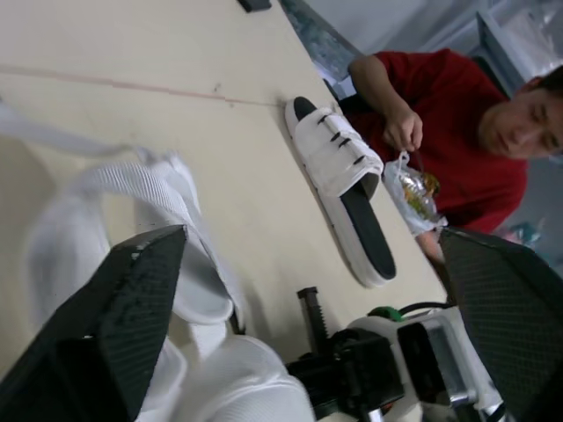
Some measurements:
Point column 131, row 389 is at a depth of 0.066 m.
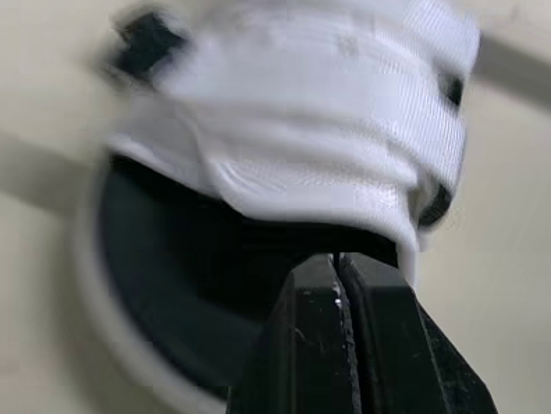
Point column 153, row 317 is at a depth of 0.136 m.
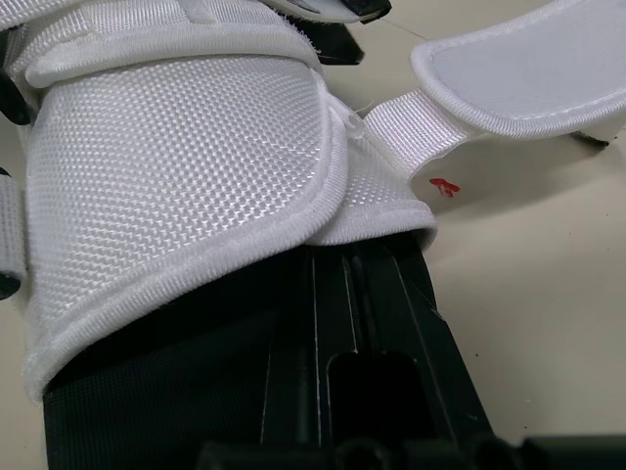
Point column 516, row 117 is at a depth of 0.092 m.
